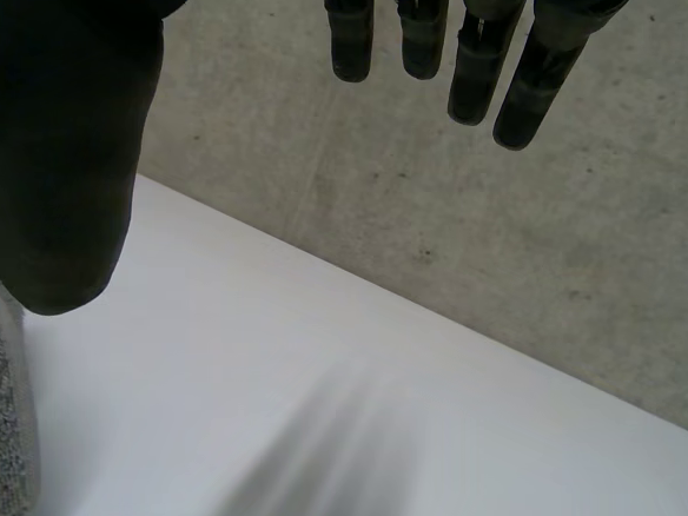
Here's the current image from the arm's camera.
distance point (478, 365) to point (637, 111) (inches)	15
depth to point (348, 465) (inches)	16
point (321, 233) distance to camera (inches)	29
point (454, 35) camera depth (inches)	24
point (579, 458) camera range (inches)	20
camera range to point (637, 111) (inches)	22
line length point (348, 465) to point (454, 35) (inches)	21
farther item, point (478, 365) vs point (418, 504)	point (478, 365)
